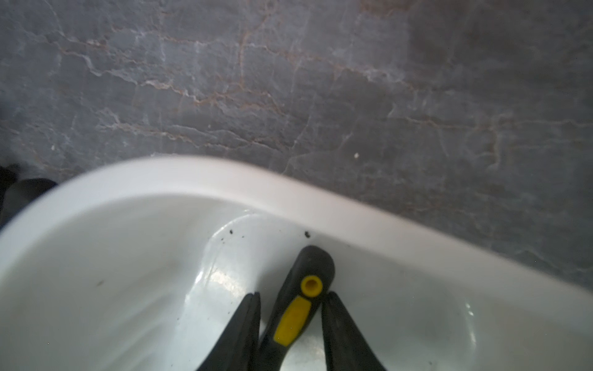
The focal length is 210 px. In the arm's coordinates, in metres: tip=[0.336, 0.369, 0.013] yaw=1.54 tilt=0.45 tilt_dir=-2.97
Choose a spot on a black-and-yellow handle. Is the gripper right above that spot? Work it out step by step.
Black-and-yellow handle: pixel (305, 286)
Where the gripper would land: (291, 302)
Offset right in the image ≈ 0.007 m
Offset up in the image ≈ 0.015 m
Image right, in the arm's axes = (cos(yaw), sin(yaw)) = (cos(1.54), sin(1.54)) = (0.031, 1.000)
Image up, in the arm's axes = (-sin(yaw), cos(yaw)) = (-1.000, 0.031)
Move = offset right · image right + offset up · image up = 0.007 · (0.031, 1.000) + 0.015 · (-1.000, 0.031) = (-0.015, 0.007) m
Goal = tip + move = (0.336, 0.369) + (-0.015, 0.007) = (0.321, 0.376) m
Length of the move = √((-0.015)² + 0.007²) = 0.017 m
Lined up (within 0.02 m)? 0.017 < 0.02, so yes
